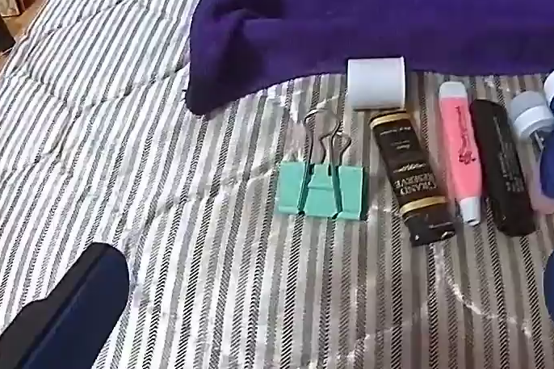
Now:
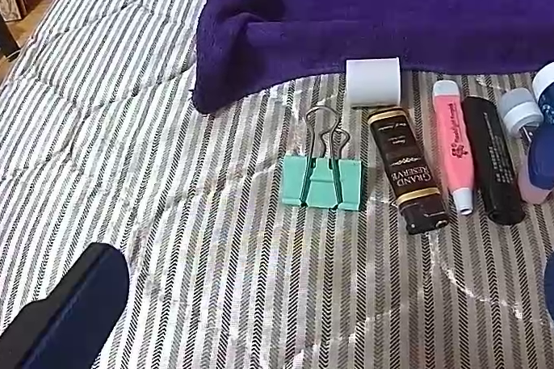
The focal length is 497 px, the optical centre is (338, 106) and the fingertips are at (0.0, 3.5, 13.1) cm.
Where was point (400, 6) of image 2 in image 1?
[404, 5]
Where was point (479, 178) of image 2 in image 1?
[487, 186]
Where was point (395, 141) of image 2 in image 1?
[399, 146]
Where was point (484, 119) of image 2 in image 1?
[493, 123]
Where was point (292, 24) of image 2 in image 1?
[291, 22]
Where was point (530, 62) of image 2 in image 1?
[542, 64]
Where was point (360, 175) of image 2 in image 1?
[361, 182]
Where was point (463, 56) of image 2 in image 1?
[471, 56]
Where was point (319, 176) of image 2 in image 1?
[318, 183]
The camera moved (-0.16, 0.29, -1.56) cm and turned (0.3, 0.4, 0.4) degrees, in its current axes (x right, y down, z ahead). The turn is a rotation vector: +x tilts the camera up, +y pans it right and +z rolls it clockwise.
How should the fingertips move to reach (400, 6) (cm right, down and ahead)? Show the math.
Same point in image 1: (404, 5)
Lens distortion: small
Without the rotation = (404, 5) rotated by (-0.3, -0.4, -0.4) degrees = (400, 7)
Shift in y = 7 - 6 = 1 px, too small to triangulate
Depth: about 35.6 cm
Right of the camera: about 4.6 cm
Down from the camera: about -7.3 cm
From the fingertips = (right, down, depth) - fingertips = (4.6, -7.3, 35.6) - (0.0, 3.5, 13.1) = (4.6, -10.8, 22.5) cm
Between the fingers? no
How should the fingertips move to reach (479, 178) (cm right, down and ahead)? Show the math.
Same point in image 1: (487, 186)
Lens distortion: small
Without the rotation = (487, 186) rotated by (-0.3, -0.4, -0.4) degrees = (484, 187)
Shift in y = 187 - 178 = 9 px, too small to triangulate
Depth: about 25.2 cm
Right of the camera: about 7.4 cm
Down from the camera: about 3.8 cm
From the fingertips = (right, down, depth) - fingertips = (7.4, 3.8, 25.2) - (0.0, 3.5, 13.1) = (7.4, 0.3, 12.1) cm
Between the fingers? no
